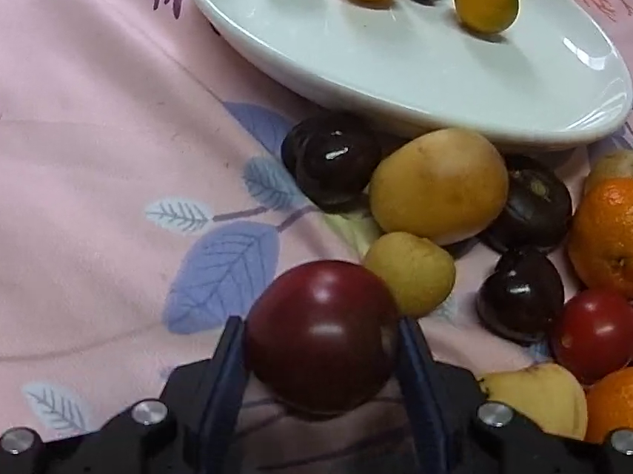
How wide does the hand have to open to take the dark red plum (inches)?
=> 1.5 inches
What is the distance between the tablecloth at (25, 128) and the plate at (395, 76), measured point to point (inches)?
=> 6.7 inches
